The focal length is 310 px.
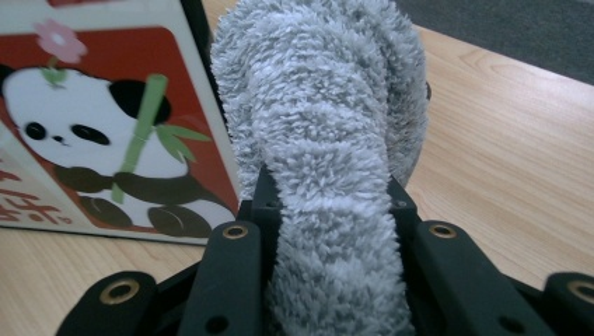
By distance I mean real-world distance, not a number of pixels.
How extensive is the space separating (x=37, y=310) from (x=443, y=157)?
1.218 feet

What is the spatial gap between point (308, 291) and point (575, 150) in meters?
0.28

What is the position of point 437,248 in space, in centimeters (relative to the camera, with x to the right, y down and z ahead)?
(3.0, 1.7, 6.5)

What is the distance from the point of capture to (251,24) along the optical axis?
86 mm

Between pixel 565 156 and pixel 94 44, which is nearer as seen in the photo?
pixel 94 44

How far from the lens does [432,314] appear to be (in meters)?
0.06

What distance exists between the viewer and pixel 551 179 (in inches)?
9.22

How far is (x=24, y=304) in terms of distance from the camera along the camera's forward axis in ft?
0.87

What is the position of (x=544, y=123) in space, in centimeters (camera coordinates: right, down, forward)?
(21.0, -3.7, 25.5)

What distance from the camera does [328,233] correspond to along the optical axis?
2.79 inches

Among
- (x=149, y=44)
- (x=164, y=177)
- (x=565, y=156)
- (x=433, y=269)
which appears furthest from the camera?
(x=565, y=156)

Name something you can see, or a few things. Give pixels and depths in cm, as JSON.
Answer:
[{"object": "towel", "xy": [329, 156], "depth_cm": 7.6}]

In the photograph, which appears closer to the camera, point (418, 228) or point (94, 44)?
point (418, 228)

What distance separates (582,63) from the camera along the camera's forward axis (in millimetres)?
999

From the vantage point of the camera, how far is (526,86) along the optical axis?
274mm

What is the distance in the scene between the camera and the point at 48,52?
0.455 ft

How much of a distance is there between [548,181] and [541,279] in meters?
0.08

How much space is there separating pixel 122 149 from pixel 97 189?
0.198ft
